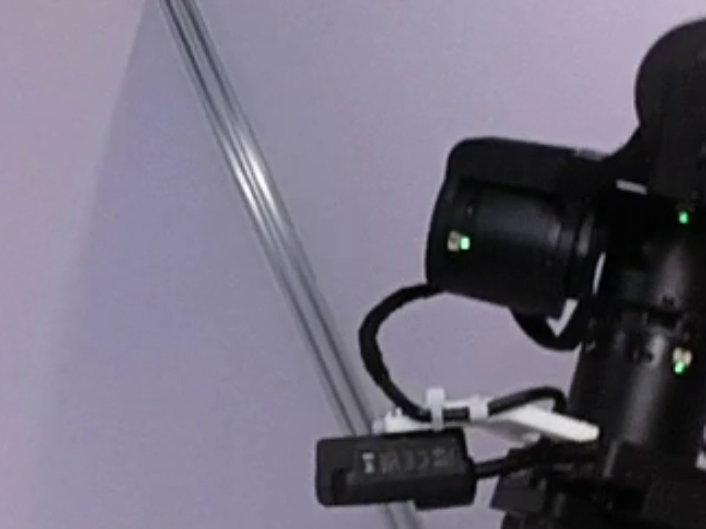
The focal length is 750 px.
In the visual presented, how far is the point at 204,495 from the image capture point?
729 millimetres

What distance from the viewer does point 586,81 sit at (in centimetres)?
59.8

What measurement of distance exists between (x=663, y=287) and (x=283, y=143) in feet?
2.132

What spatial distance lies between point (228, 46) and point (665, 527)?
784 mm

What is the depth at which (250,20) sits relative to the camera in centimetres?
83.5

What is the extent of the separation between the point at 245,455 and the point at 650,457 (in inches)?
24.32

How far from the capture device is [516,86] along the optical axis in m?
0.643

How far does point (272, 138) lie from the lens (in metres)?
0.866

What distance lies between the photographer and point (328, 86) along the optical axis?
2.577 feet

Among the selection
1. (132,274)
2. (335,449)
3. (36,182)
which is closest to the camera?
(335,449)

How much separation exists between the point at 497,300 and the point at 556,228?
3.9cm

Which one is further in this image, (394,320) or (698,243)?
(394,320)

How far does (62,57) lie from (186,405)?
0.403m

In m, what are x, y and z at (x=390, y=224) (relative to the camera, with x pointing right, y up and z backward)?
(0.039, 0.043, -0.788)

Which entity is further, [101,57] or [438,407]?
[101,57]

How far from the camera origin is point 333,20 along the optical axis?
0.756m

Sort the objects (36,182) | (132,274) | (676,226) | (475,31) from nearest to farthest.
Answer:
(676,226) → (475,31) → (36,182) → (132,274)

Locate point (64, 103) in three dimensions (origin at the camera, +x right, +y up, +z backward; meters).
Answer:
(-0.311, 0.172, -0.749)

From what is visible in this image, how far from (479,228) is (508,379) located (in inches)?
19.35

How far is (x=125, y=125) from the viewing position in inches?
31.29

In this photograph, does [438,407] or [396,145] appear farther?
[396,145]

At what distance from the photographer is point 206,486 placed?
0.734m

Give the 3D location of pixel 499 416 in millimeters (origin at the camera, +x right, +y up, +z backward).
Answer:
(48, -50, -240)
